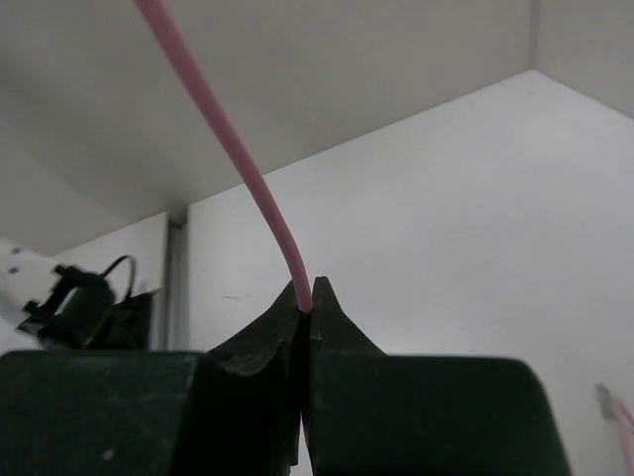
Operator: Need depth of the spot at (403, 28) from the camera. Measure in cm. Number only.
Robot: 62.8
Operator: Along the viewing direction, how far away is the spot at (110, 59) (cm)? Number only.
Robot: 54.4
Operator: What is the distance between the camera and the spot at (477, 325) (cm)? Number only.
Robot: 40.7
